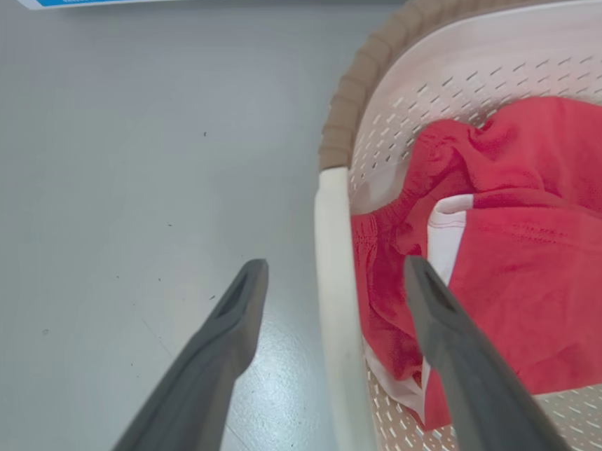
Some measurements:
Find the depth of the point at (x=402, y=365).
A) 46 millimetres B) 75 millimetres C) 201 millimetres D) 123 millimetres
C)
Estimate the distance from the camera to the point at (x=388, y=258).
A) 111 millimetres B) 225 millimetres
B)
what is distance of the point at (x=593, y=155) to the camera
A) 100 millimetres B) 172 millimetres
B)
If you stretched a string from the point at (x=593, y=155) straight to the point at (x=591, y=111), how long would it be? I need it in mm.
25 millimetres
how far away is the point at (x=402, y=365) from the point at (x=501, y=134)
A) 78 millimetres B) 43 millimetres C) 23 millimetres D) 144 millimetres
D)
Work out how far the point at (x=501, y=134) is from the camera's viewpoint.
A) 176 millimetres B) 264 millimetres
A)
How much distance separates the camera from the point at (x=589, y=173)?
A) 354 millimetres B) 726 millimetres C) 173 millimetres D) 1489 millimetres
C)
